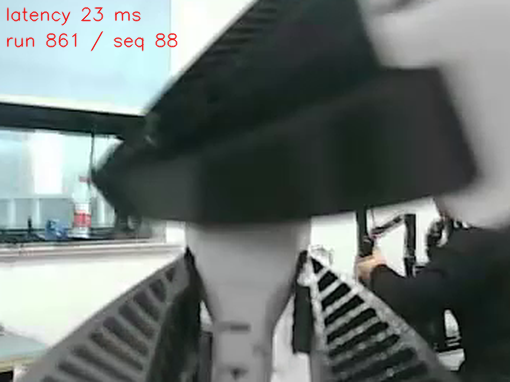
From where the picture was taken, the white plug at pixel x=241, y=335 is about 13 centimeters away.
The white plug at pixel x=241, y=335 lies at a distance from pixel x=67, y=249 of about 224 centimeters.
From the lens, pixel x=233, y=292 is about 13 centimeters away.
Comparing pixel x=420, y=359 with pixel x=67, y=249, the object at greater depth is pixel x=67, y=249.
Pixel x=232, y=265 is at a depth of 12 centimeters.
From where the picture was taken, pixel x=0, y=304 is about 213 centimeters away.
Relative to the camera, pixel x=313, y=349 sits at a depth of 10 centimeters.
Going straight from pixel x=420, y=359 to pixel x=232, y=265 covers 4 centimeters.
